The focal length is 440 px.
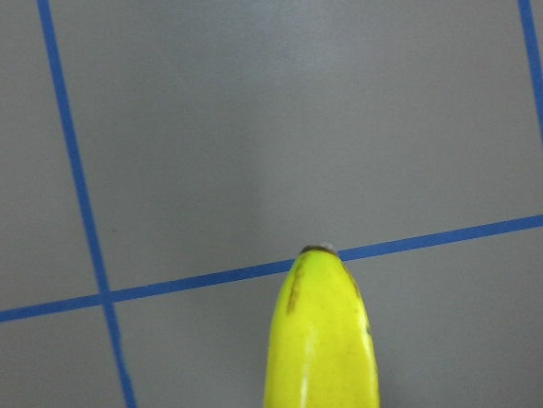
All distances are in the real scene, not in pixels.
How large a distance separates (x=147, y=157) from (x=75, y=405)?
0.23 metres

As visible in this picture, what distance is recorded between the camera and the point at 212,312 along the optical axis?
387 millimetres

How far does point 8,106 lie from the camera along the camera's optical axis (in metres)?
0.38

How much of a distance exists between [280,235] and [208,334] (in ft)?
0.35

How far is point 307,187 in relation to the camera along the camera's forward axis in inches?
14.74

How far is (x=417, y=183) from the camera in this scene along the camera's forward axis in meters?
0.37

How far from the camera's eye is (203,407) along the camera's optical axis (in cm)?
39.4

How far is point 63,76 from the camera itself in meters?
0.38

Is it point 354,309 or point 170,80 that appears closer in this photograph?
point 354,309

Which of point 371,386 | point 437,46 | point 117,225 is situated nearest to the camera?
point 371,386

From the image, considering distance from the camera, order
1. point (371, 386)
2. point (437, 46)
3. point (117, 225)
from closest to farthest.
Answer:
point (371, 386), point (437, 46), point (117, 225)

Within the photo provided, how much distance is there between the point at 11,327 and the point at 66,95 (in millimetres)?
213

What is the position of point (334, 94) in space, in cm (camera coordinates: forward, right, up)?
(36.7, 5.4, 9.3)

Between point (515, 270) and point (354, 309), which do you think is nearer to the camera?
point (354, 309)

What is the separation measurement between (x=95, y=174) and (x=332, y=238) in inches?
8.37

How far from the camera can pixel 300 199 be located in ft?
1.23

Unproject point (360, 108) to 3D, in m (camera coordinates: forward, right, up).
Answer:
(0.367, 0.075, 0.081)

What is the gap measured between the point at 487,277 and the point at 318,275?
0.900ft

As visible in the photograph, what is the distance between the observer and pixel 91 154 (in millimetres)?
381

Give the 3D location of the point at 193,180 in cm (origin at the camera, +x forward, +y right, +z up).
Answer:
(37.9, -6.7, 2.0)

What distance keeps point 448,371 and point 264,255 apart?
0.19 meters

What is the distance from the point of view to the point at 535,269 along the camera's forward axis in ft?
1.21
